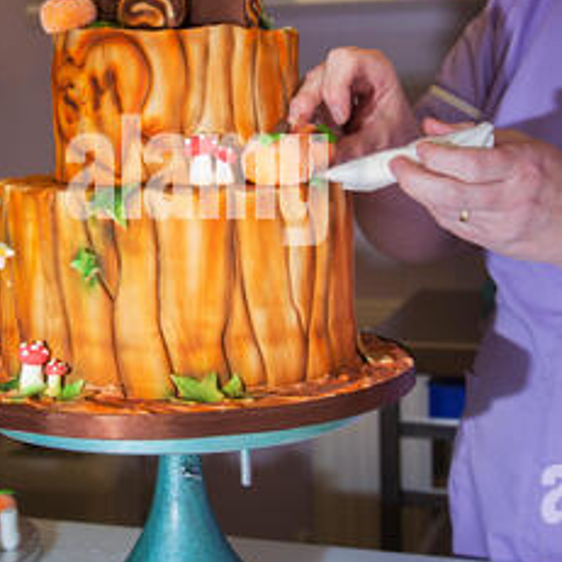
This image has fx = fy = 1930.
The picture puts the cake stand at a depth of 1.39 m.
